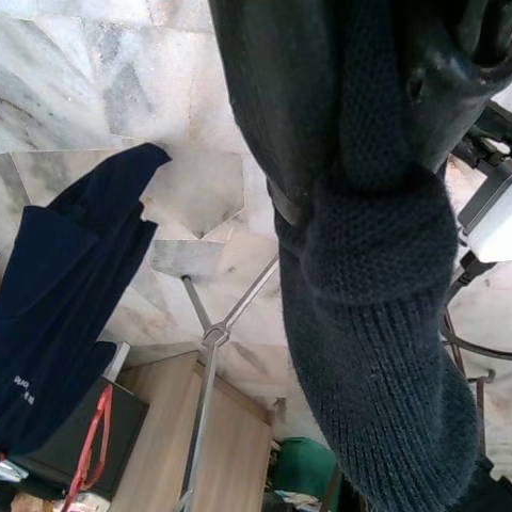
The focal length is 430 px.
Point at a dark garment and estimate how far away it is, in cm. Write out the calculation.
Position in the image: (68, 314)
Opposite edges: (11, 454), (110, 158)
Size in pixels = √((110 − 11)² + (454 − 158)²) = 312 px
True size ≈ 58.1 cm
Distance = focal length × true size / size in pixels = 430 × 58.1 / 312 = 80.1 cm
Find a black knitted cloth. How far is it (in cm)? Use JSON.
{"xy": [419, 453], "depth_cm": 7.4}
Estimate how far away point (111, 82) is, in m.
0.931
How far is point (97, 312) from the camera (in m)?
0.823
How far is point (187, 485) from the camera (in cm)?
93.8
